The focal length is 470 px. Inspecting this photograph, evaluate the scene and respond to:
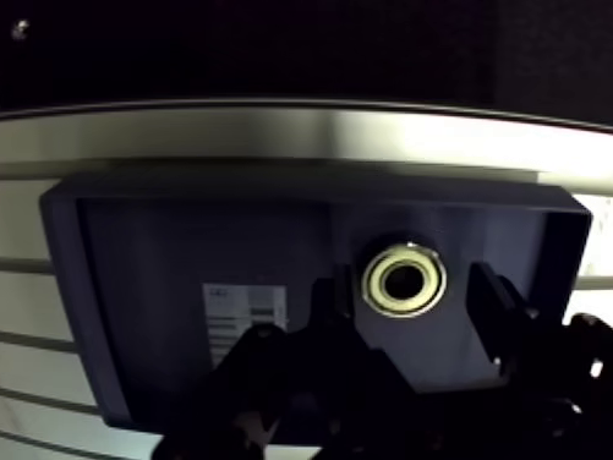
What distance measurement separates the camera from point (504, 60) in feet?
0.529

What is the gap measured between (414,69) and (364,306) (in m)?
0.100

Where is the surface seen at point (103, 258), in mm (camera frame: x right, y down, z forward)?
(-88, 12, 190)

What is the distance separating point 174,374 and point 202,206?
94mm

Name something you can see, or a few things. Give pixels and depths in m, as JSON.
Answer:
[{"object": "pale printed label", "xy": [244, 306], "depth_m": 0.202}, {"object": "bearing", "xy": [403, 281], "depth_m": 0.184}]

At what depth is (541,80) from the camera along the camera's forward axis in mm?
163

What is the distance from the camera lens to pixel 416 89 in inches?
6.65

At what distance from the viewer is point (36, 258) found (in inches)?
8.08

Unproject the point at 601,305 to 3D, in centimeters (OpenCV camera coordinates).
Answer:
(15.1, 3.9, 20.4)

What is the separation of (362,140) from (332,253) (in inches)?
1.86

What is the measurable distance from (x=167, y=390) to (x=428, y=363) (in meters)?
0.133

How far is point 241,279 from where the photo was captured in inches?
7.73

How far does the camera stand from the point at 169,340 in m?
0.213

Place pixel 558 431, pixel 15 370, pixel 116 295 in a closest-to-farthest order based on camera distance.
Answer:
pixel 558 431
pixel 116 295
pixel 15 370

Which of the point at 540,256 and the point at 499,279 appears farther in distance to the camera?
the point at 540,256

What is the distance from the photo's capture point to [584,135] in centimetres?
17.1

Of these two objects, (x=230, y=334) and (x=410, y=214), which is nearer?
(x=410, y=214)

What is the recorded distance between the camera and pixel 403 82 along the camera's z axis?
0.551ft
